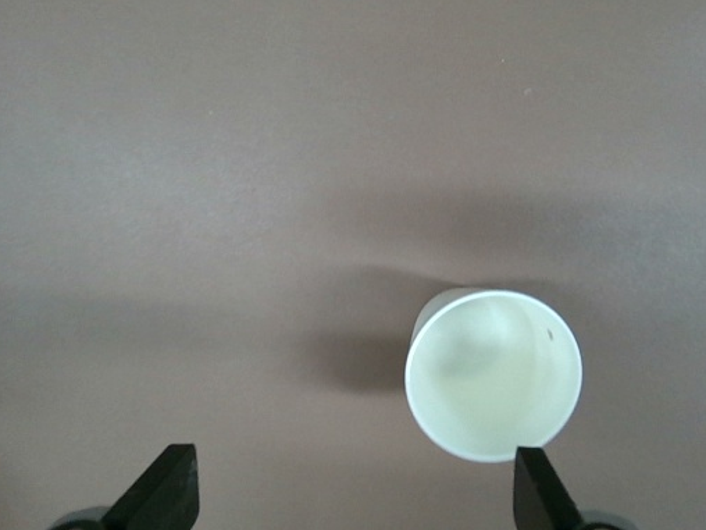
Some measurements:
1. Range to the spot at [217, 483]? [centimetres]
The camera is 32 cm from the spot at [217, 483].
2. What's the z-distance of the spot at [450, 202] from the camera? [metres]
It's roughly 0.31 m from the lens.
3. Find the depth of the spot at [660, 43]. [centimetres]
30 cm or so.
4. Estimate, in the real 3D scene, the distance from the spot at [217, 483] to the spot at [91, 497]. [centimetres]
My estimate is 7 cm.
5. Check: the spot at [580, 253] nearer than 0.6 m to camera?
Yes
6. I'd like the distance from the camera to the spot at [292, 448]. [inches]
The depth is 13 in.
